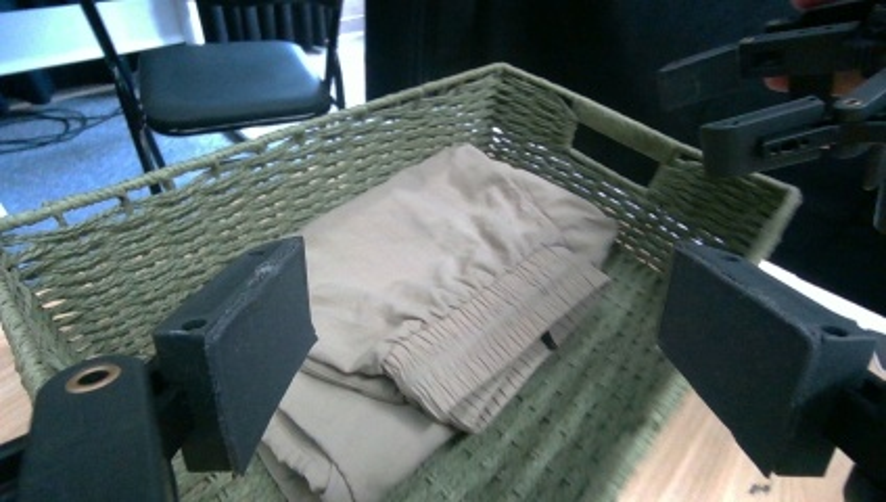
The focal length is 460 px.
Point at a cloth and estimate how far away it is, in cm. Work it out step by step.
Location: (456, 256)
Endpoints: (317, 220), (548, 327)
Size in pixels = √((548 − 317)² + (327 − 220)²) = 255 px
Actual size ≈ 17.9 cm
Distance = focal length × actual size ÷ size in pixels = 460 × 17.9 ÷ 255 = 32.3 cm
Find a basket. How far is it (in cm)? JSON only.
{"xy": [99, 275], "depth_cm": 23.9}
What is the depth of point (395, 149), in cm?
36.5
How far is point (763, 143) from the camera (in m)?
0.175
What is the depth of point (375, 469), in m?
0.245
